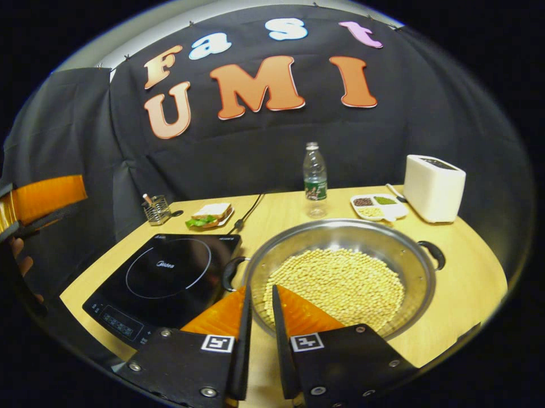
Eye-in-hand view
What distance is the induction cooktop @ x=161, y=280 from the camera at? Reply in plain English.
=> Its depth is about 0.243 m.
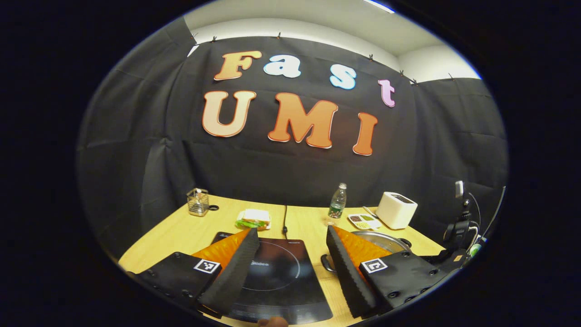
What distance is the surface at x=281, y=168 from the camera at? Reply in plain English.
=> Its depth is about 0.764 m.
